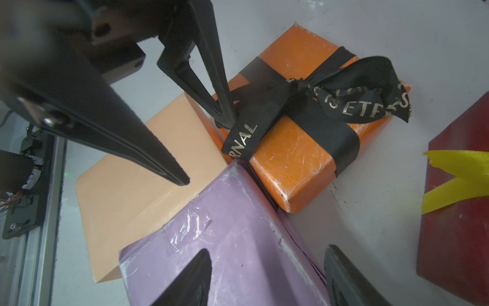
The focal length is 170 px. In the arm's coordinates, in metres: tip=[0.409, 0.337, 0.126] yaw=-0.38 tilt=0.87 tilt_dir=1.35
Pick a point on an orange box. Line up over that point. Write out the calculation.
Orange box: at (290, 163)
Spot straight below the gripper: (262, 249)
Error right in the picture ≈ 0.026 m
Error up in the picture ≈ 0.062 m
Picture right, in the arm's axes = (cos(yaw), sin(yaw)) = (cos(-0.38), sin(-0.38)) = (0.929, -0.371)
Picture up, in the arm's axes = (-sin(yaw), cos(yaw)) = (0.371, 0.929)
Move = error right × picture right + error up × picture up = 0.026 × (0.929, -0.371) + 0.062 × (0.371, 0.929) = (0.047, 0.048) m
New position = tip + move = (0.409, 0.337) + (0.047, 0.048) = (0.456, 0.385) m
Length of the move = √(0.047² + 0.048²) = 0.067 m
Lined up already (within 0.02 m)? 0.067 ≥ 0.02, so no
